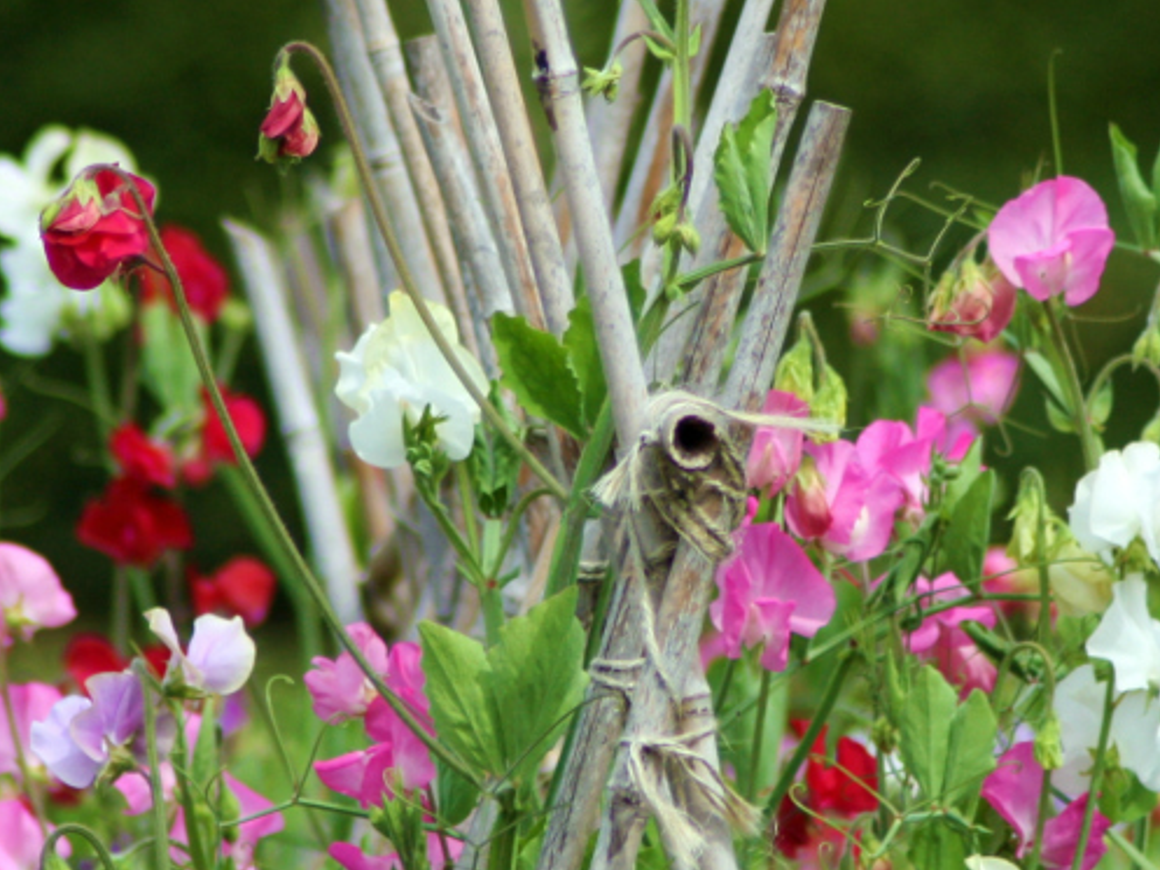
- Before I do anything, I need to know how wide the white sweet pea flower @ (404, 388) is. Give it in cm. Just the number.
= 4.8
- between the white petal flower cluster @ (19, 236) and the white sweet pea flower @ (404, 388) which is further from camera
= white petal flower cluster
